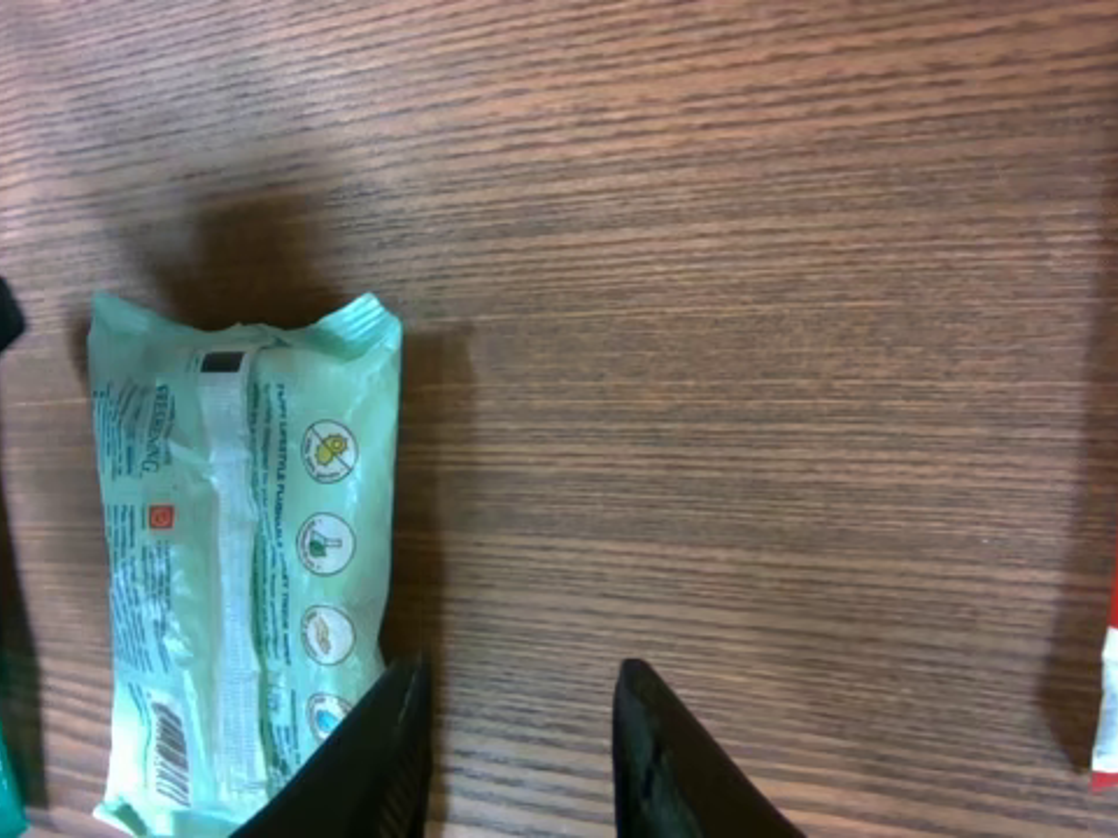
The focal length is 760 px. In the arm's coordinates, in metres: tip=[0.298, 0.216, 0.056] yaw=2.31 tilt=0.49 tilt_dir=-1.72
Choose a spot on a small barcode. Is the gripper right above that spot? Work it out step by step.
Small barcode: at (168, 755)
Spot straight below the gripper: (625, 569)
Gap right in the picture ≈ -0.100 m
Gap up in the picture ≈ -0.048 m
Picture right, in the arm's axes = (cos(yaw), sin(yaw)) = (cos(2.31), sin(2.31)) = (-0.674, 0.739)
Picture up, in the arm's axes = (-sin(yaw), cos(yaw)) = (-0.739, -0.674)
Move = gap right * picture right + gap up * picture up = -0.100 * (-0.674, 0.739) + (-0.048) * (-0.739, -0.674) = (0.103, -0.042) m
Goal = tip + move = (0.298, 0.216) + (0.103, -0.042) = (0.401, 0.174) m
Distance to move = sqrt(0.103^2 + (-0.042)^2) = 0.111 m
Lined up (within 0.02 m)? 0.111 >= 0.02, so no
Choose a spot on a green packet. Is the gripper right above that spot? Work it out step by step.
Green packet: at (245, 410)
Spot straight below the gripper: (625, 569)
Gap right in the picture ≈ -0.074 m
Gap up in the picture ≈ 0.032 m
Picture right, in the arm's axes = (cos(yaw), sin(yaw)) = (cos(2.31), sin(2.31)) = (-0.674, 0.739)
Picture up, in the arm's axes = (-sin(yaw), cos(yaw)) = (-0.739, -0.674)
Move = gap right * picture right + gap up * picture up = -0.074 * (-0.674, 0.739) + 0.032 * (-0.739, -0.674) = (0.026, -0.076) m
Goal = tip + move = (0.298, 0.216) + (0.026, -0.076) = (0.324, 0.140) m
Distance to move = sqrt(0.026^2 + (-0.076)^2) = 0.080 m
Lined up (within 0.02 m)? 0.080 >= 0.02, so no
